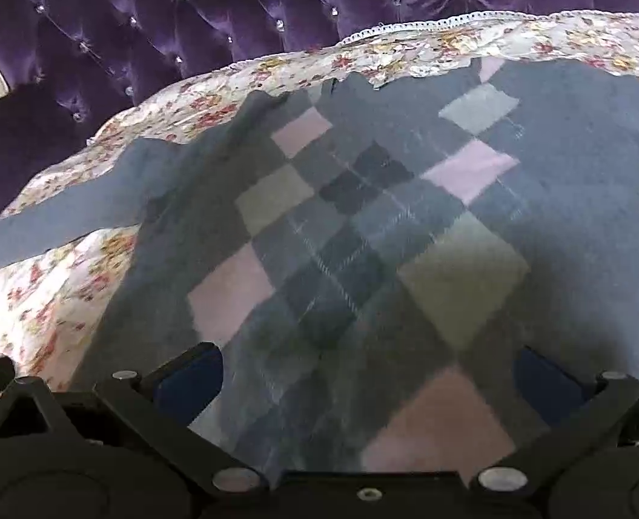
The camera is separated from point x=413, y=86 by 15.2 inches.
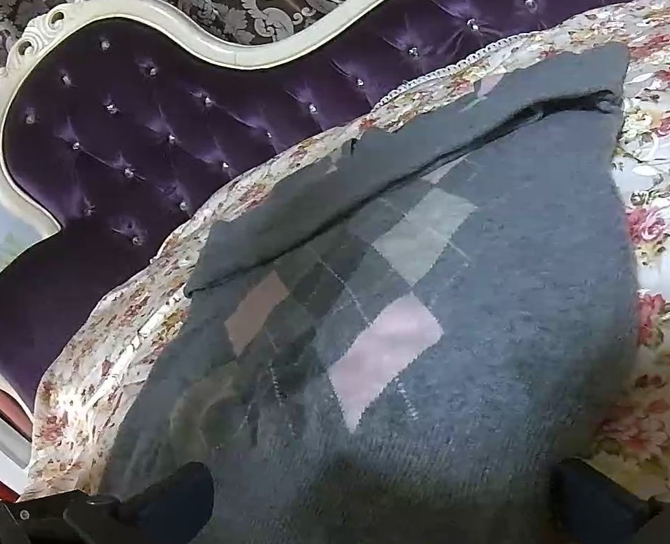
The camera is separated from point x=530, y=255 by 8.0 inches.
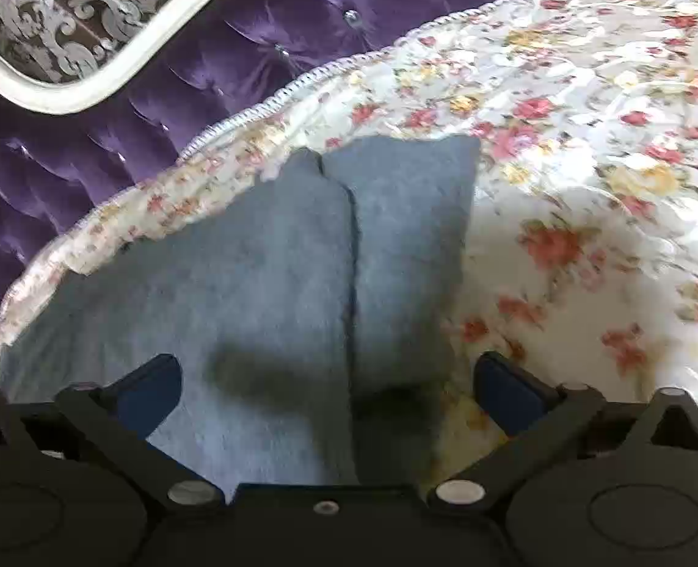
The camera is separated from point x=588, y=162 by 6.6 inches.
